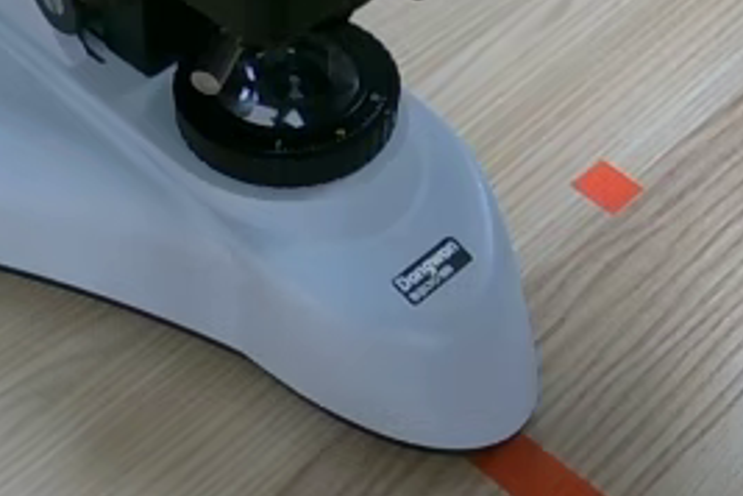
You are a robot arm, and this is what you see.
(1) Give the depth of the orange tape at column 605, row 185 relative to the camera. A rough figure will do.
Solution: 40 centimeters
